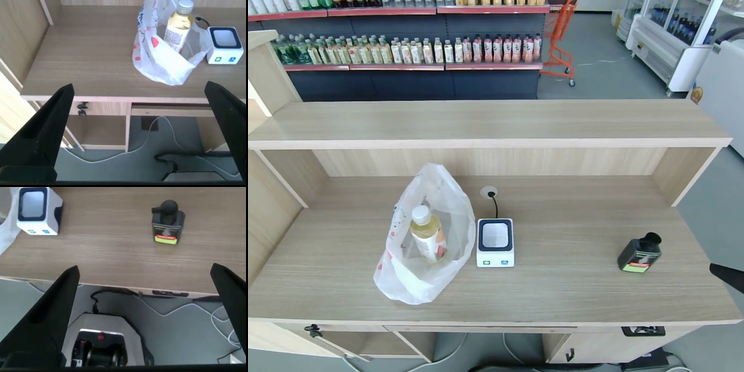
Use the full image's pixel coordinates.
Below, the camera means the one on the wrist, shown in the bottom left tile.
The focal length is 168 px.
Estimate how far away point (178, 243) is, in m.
0.414
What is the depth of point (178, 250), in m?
0.411
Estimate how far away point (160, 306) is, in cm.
110.5
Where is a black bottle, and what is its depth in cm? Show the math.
Position in the image: (168, 222)
Opposite edges: (151, 222), (183, 222)
Apparent size = 183 - 151 = 32 px
Actual size ≈ 5.9 cm
Distance from the camera = focal length × actual size / apparent size = 168 × 5.9 / 32 = 31.0 cm
